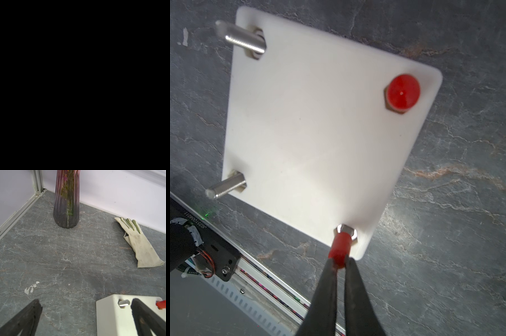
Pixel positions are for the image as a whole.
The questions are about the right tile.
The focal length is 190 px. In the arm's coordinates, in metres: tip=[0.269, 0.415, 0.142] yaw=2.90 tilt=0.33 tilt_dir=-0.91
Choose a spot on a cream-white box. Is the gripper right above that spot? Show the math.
Cream-white box: pixel (315, 131)
Going straight down, the gripper lands at: (348, 243)
Gap right in the image ≈ -0.018 m
Gap up in the image ≈ 0.062 m
Image right, in the arm's axes = (cos(yaw), sin(yaw)) = (cos(2.90), sin(2.90)) = (-0.971, 0.239)
Image up, in the arm's axes = (-sin(yaw), cos(yaw)) = (-0.239, -0.971)
Move = gap right * image right + gap up * image up = -0.018 * (-0.971, 0.239) + 0.062 * (-0.239, -0.971) = (0.003, -0.065) m
New position = tip + move = (0.269, 0.415) + (0.003, -0.065) = (0.272, 0.350) m
Distance to move = sqrt(0.003^2 + (-0.065)^2) = 0.065 m
Lined up (within 0.02 m)? 0.065 >= 0.02, so no
